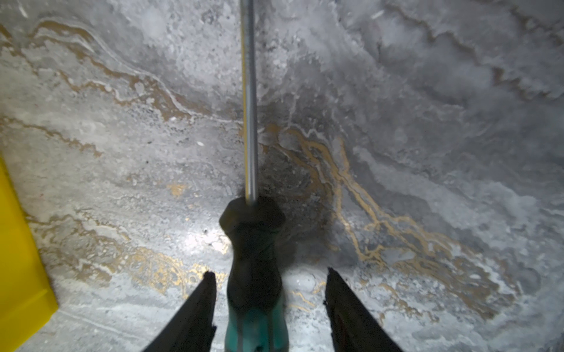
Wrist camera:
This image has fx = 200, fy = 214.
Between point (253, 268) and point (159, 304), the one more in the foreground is point (253, 268).
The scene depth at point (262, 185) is 4.0 inches.
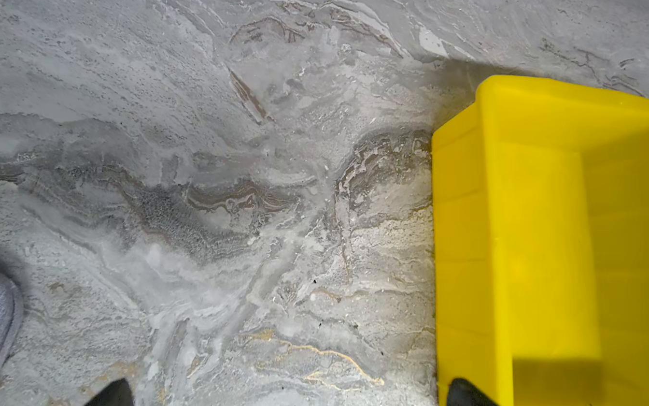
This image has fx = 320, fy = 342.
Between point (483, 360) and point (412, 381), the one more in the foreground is point (483, 360).
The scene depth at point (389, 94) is 12.0 inches.
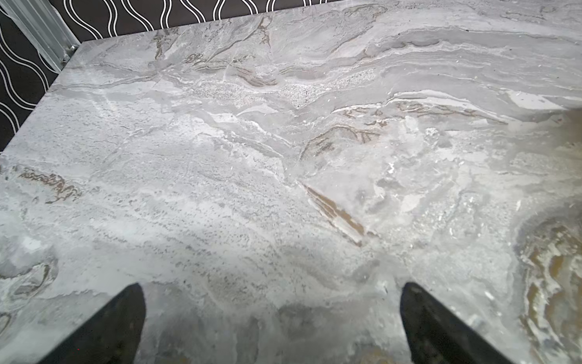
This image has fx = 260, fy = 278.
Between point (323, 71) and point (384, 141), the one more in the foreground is point (384, 141).
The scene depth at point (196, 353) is 5.5 inches.
